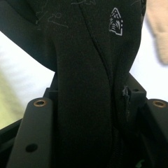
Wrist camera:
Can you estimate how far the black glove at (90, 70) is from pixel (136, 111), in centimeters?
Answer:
The 3D distance between pixel (136, 111) and the black glove at (90, 70) comes to 3 cm.
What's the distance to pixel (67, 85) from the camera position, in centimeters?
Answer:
In this image, the depth of pixel (67, 85) is roughly 7 cm.
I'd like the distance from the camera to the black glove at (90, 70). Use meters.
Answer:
In camera coordinates, the black glove at (90, 70) has a depth of 0.07 m.
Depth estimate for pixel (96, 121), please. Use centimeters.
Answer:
Looking through the camera, pixel (96, 121) is about 7 cm away.
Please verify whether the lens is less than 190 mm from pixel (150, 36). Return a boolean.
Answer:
false
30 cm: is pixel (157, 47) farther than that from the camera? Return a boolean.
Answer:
false
